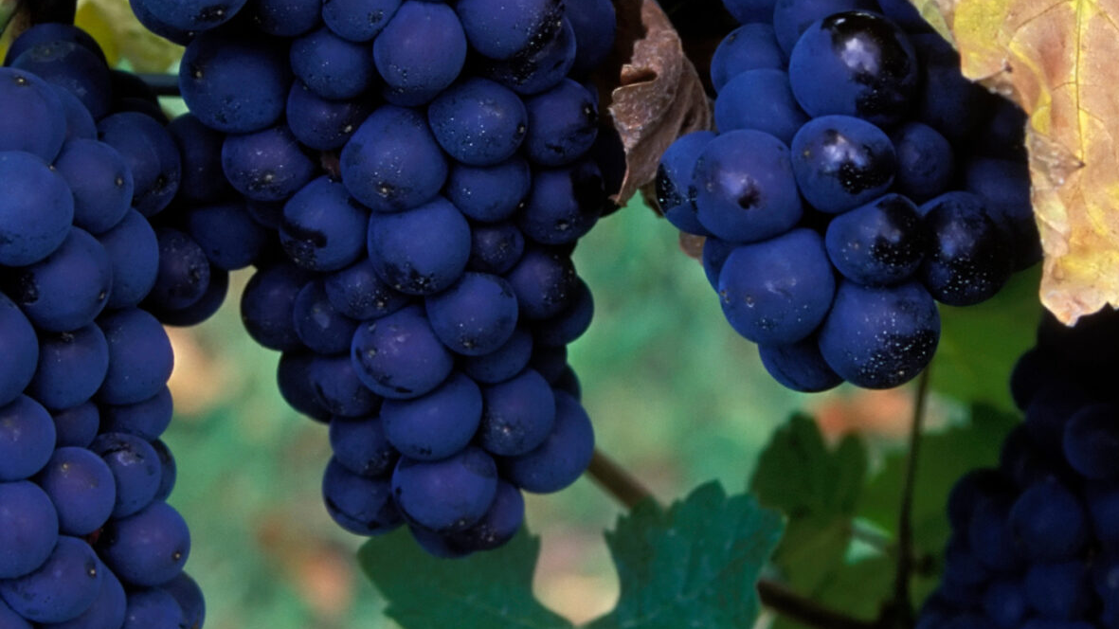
Question: Before I pick it up, is the single round grape near <854, 68> wider than 2.6 cm? (Y/N)
Answer: N.

Question: How far are the single round grape near <854, 68> and the grape bunch hanging near <363, 96> from each other?
Answer: 6 cm.

